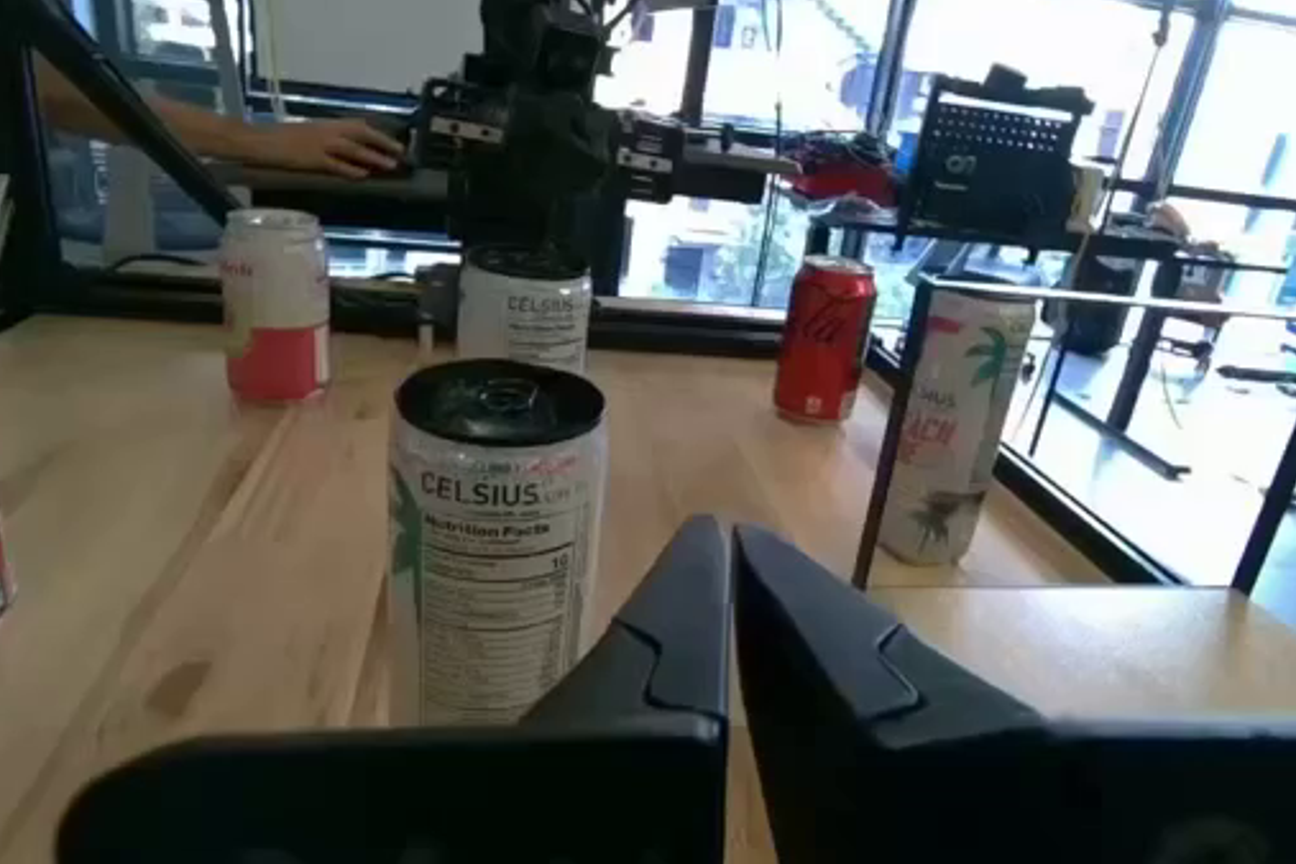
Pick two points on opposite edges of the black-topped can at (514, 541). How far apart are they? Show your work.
Physical size ≈ 5.2 cm
Endpoints: (389, 541), (599, 541)
Size in the image = 599 - 389 = 210 px
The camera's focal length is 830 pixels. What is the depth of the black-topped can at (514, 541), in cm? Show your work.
Distance from the camera = focal length × physical size / size in the image = 830 × 5.2 / 210 = 20.6 cm
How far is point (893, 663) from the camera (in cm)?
6.7
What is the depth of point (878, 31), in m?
3.71
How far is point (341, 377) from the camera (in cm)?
62.1
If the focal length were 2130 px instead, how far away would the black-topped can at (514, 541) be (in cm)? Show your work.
Distance from the camera = focal length × physical size / size in the image = 2130 × 5.2 / 210 = 52.7 cm
